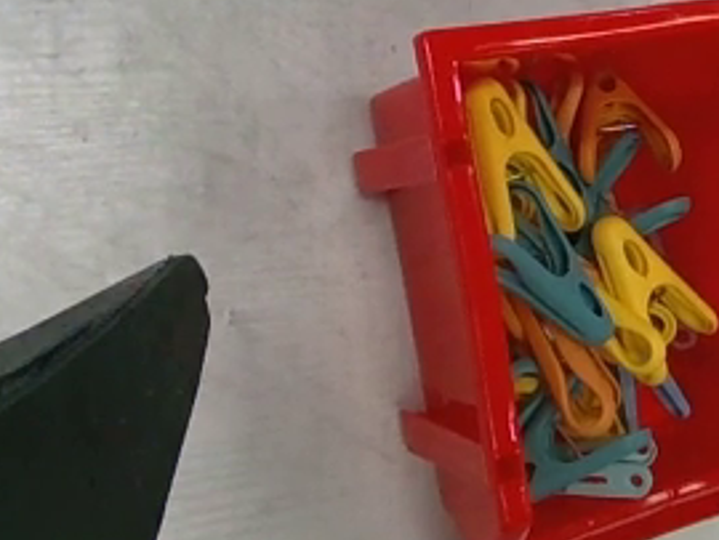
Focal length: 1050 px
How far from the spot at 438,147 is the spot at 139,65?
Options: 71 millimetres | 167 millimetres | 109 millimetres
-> 109 millimetres
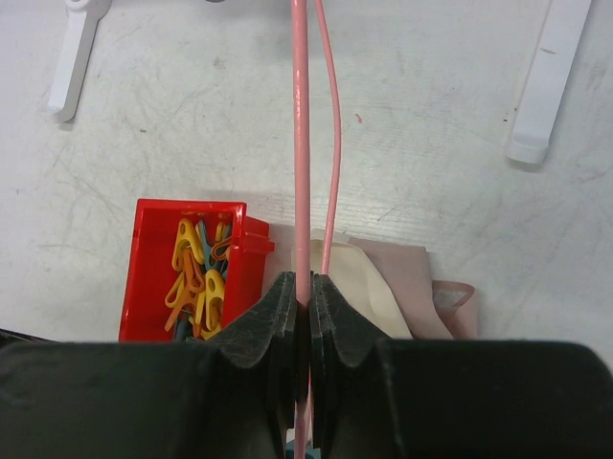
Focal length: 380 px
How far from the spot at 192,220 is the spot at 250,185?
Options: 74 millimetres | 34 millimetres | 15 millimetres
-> 74 millimetres
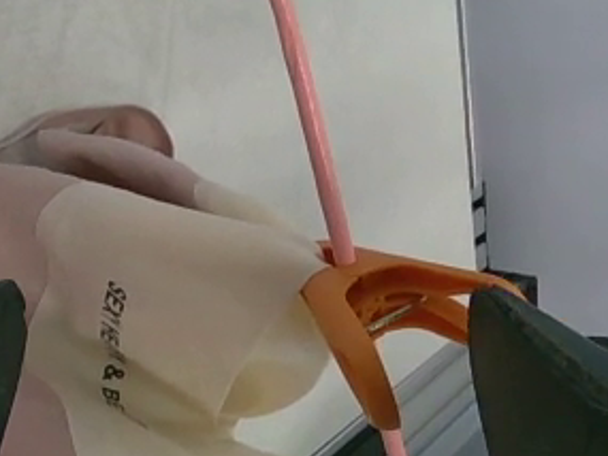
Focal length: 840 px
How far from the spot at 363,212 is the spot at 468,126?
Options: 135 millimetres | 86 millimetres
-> 135 millimetres
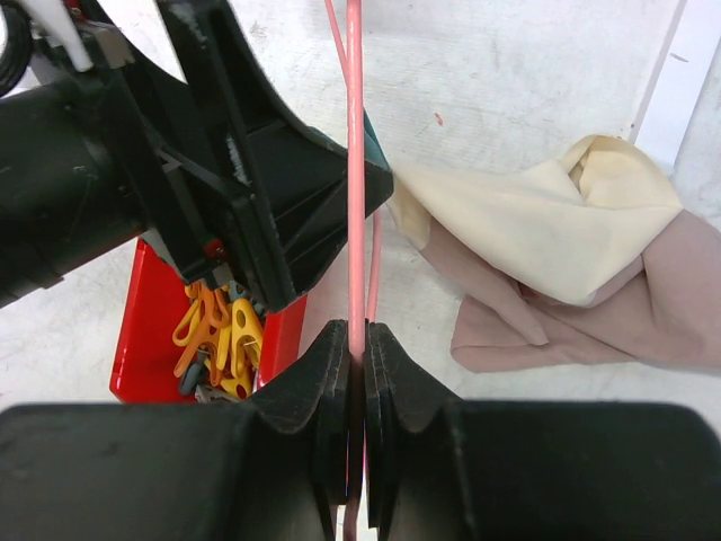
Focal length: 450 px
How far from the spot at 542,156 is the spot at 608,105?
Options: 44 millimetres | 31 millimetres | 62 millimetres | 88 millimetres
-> 62 millimetres
